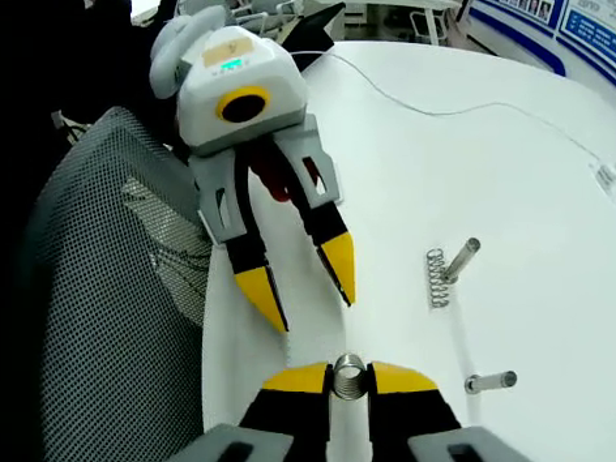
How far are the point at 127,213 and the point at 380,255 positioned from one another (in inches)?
9.31

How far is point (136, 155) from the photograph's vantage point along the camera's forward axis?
21.8 cm

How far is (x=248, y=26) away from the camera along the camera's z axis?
183.7 cm

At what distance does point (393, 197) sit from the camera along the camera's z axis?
10.94 inches

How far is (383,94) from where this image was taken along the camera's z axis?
40.1cm

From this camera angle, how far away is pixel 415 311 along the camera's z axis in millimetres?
209

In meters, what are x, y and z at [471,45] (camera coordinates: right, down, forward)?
(2.111, -2.598, 2.635)

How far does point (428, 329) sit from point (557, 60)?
2990mm

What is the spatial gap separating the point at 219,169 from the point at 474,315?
23.0 centimetres

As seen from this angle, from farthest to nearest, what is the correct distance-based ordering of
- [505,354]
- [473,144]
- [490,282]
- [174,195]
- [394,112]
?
[394,112]
[473,144]
[174,195]
[490,282]
[505,354]

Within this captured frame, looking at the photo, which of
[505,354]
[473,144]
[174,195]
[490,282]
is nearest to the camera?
[505,354]

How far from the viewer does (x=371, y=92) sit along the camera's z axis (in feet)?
1.342

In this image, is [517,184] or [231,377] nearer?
[231,377]

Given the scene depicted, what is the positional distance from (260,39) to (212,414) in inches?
10.17

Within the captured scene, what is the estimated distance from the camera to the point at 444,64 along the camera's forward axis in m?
0.482

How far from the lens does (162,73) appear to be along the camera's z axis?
0.364ft

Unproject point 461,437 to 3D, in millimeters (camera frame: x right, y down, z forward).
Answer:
(34, 50, 44)

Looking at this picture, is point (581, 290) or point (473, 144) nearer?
point (581, 290)

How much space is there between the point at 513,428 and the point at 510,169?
31.3 cm

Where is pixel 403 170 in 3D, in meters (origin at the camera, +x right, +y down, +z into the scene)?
(0.109, -0.071, 0.298)

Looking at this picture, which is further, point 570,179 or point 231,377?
point 570,179

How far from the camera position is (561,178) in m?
0.272

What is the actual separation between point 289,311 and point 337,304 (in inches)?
1.60
